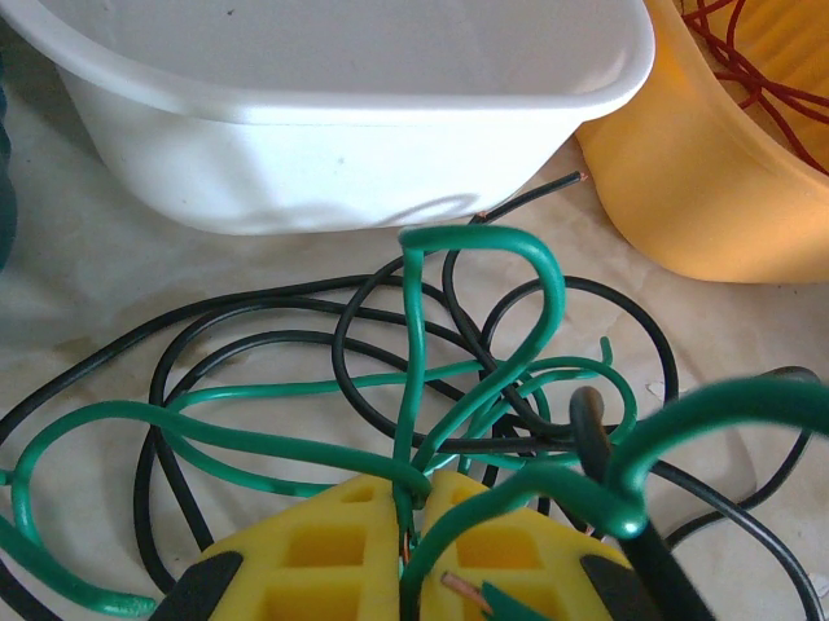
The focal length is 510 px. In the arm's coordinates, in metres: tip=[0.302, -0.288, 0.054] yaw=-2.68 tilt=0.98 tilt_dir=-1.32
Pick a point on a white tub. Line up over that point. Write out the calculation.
White tub: pixel (325, 155)
Where the gripper would land: (410, 500)
Error right in the image: about -0.024 m
Error up in the image: about 0.071 m
Image right, in the arm's axes = (cos(yaw), sin(yaw)) = (cos(-2.68), sin(-2.68)) = (-0.895, -0.445)
Image up, in the arm's axes = (-sin(yaw), cos(yaw)) = (0.445, -0.895)
Move = error right * image right + error up * image up = -0.024 * (-0.895, -0.445) + 0.071 * (0.445, -0.895) = (0.053, -0.053) m
Goal = tip + move = (0.302, -0.288) + (0.053, -0.053) = (0.355, -0.341) m
Length of the move = sqrt(0.053^2 + (-0.053)^2) = 0.075 m
Lined up before the move (within 0.02 m)? 0.075 >= 0.02, so no
